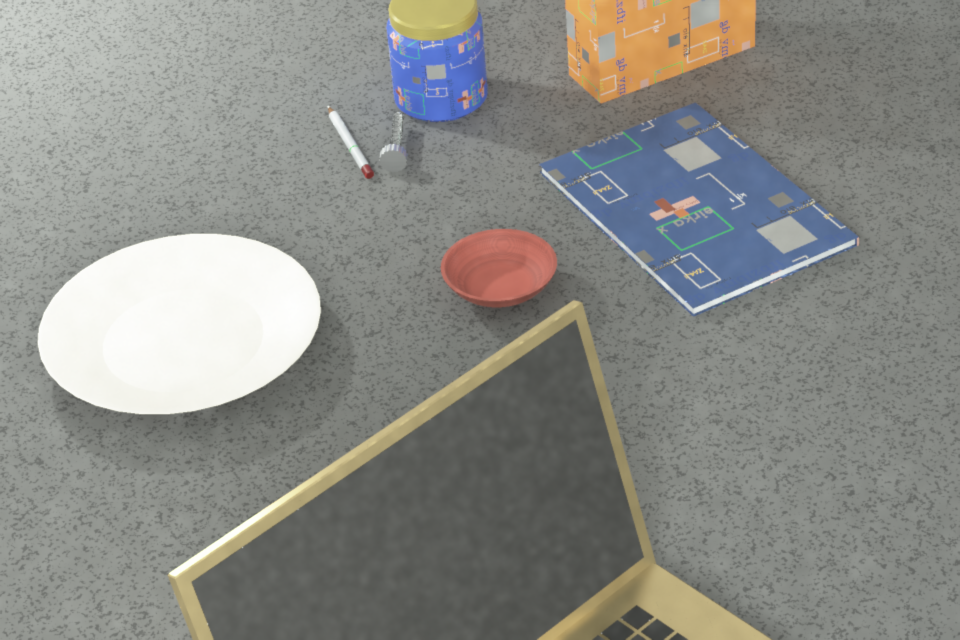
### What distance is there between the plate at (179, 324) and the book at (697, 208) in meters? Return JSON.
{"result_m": 0.44}

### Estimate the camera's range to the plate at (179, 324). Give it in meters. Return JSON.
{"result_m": 1.93}

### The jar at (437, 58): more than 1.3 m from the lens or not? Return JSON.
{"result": true}

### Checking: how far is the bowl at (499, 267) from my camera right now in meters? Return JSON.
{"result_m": 1.96}

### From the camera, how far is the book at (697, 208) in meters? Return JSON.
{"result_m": 2.00}

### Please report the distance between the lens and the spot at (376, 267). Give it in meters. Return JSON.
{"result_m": 1.98}

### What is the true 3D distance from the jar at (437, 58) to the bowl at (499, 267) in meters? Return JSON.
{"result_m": 0.23}

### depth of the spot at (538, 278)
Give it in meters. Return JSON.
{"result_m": 1.94}

